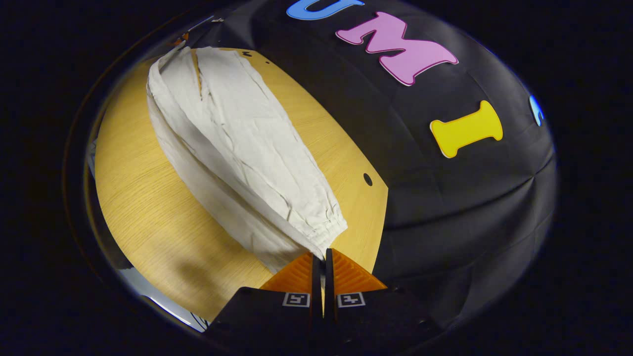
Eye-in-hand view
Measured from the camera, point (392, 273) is 22.2 in away.
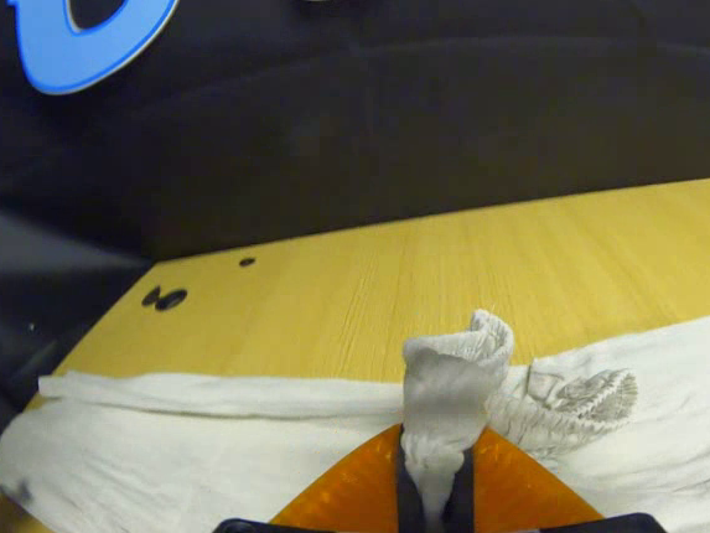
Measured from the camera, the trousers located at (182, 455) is 9.1 in away.
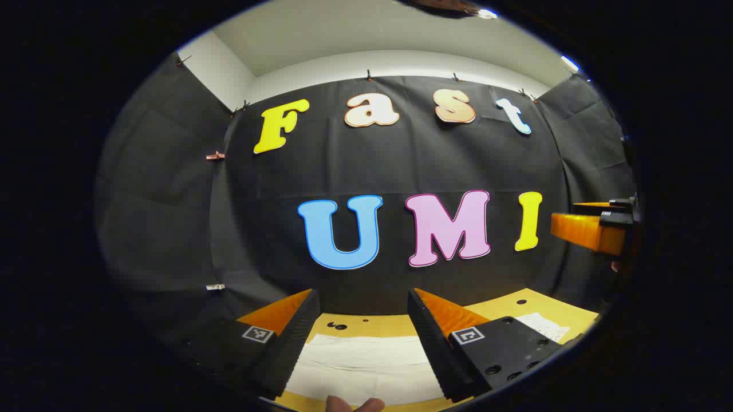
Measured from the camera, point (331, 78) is 28.6 in away.
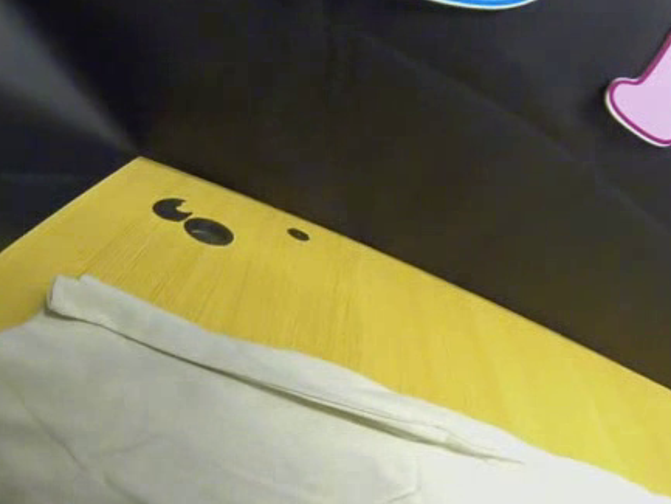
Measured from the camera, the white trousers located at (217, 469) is 10.2 in away.
